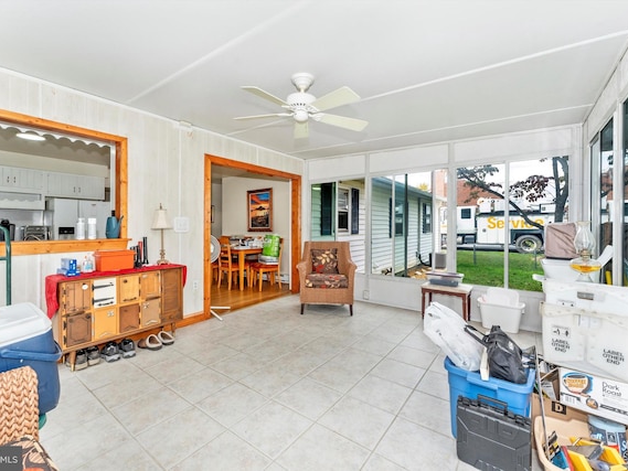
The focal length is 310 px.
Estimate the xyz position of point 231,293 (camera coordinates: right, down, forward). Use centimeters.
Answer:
(-151, 106, 553)

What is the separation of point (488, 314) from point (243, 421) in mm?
3278

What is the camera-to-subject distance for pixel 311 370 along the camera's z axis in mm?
2729

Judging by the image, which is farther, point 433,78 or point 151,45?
point 433,78

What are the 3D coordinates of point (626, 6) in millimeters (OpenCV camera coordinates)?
(1795, -1324, 1871)

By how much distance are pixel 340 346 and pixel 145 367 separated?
1.88 m

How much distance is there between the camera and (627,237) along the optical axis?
7.77ft

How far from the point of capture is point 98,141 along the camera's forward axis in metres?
3.18

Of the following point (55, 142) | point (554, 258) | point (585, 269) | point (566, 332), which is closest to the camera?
point (566, 332)

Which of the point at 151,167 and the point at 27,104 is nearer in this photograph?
the point at 27,104

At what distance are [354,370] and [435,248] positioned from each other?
2.66m

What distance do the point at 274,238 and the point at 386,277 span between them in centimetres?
232

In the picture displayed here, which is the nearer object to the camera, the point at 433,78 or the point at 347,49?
the point at 347,49

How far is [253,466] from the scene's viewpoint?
5.35 ft

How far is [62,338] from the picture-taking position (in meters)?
2.49

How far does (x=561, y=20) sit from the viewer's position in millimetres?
1992

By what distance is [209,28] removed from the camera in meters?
1.98

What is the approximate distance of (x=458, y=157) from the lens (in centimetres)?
450

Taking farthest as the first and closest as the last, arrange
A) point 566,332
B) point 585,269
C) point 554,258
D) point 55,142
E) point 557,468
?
point 55,142, point 554,258, point 585,269, point 566,332, point 557,468

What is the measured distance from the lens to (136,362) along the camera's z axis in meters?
2.79

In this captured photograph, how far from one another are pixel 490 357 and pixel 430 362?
4.27ft

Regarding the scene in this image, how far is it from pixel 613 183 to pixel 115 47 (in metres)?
4.07

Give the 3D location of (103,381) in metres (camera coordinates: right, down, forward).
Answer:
(-1.72, 1.19, 2.43)
